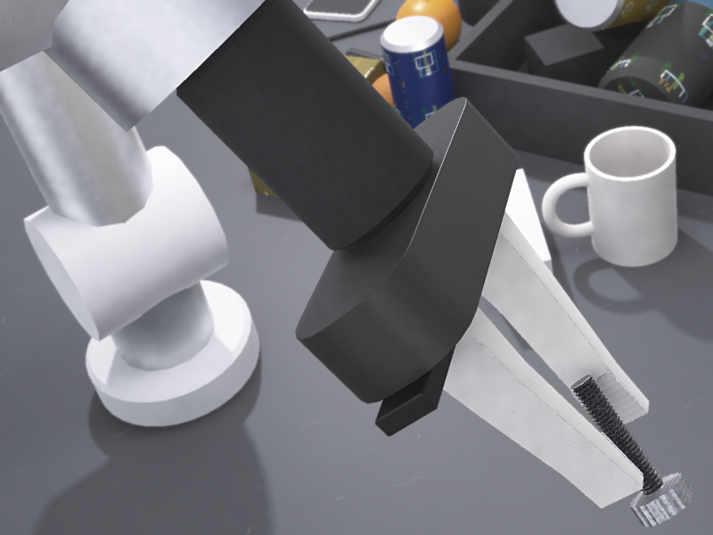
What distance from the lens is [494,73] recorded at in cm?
102.8

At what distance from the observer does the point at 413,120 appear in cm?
102.3

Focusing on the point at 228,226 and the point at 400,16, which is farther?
the point at 400,16

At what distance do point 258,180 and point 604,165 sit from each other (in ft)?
1.043

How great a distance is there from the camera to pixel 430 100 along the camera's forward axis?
1.008 metres

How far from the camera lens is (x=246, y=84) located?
0.315 metres

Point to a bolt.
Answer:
(655, 489)

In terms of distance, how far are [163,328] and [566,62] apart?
438 millimetres

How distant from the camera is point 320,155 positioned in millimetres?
322

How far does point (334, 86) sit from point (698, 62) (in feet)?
2.445

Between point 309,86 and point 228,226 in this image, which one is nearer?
point 309,86

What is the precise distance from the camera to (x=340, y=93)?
322mm

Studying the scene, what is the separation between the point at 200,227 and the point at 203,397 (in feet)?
0.438

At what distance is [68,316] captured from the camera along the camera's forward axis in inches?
40.01

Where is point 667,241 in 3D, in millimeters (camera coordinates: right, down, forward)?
(238, -20, 919)

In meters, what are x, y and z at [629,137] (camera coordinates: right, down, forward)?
(0.210, -0.100, 0.922)

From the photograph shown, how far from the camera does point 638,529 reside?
750 mm

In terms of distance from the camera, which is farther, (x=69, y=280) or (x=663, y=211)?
(x=663, y=211)
